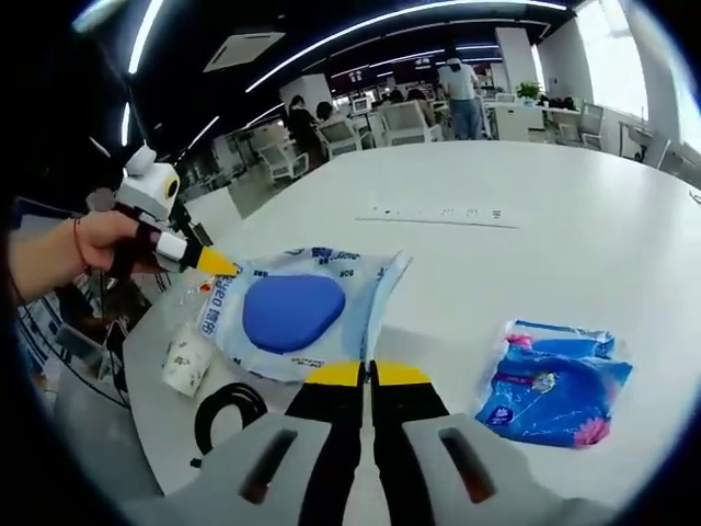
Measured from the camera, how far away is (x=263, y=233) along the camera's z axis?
52.3cm

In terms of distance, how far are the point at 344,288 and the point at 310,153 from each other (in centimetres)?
333.4

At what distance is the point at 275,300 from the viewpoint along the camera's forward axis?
0.191m

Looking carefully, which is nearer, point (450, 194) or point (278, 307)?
point (278, 307)

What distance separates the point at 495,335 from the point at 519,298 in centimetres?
5.4

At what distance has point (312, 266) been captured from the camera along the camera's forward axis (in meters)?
0.210

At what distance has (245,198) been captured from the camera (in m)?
3.948

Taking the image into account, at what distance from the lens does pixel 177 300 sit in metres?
0.402

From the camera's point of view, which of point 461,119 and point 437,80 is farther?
point 437,80

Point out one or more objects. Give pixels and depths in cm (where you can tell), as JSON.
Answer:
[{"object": "black cable coil", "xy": [230, 411]}, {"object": "strip", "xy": [438, 215], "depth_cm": 36.6}, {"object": "packet", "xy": [290, 310], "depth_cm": 17.9}, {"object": "blue tissue pack", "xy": [548, 384]}]

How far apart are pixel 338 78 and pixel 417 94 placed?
4.345ft

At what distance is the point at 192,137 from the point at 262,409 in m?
5.856

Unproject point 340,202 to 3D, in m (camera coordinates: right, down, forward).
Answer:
(-0.051, -0.126, 0.532)

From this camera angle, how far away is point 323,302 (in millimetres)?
174

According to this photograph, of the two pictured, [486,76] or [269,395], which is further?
[486,76]

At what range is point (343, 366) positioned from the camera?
9.5 centimetres

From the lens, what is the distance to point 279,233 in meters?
0.493

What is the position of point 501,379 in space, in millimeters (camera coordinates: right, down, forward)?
(104, 93, 132)
